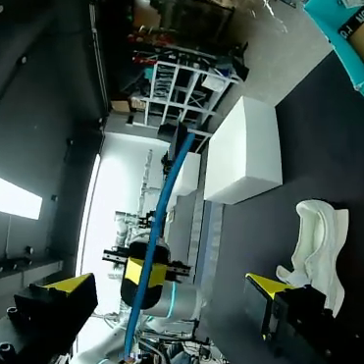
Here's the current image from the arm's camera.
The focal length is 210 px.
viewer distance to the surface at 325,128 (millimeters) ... 431
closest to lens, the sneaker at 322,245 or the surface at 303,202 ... sneaker at 322,245
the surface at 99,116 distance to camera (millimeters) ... 4874
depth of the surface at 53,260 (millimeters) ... 3776
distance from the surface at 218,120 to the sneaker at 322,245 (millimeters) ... 3929
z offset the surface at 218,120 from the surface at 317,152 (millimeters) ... 3505
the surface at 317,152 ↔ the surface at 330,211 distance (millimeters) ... 197
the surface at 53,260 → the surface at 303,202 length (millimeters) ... 4956
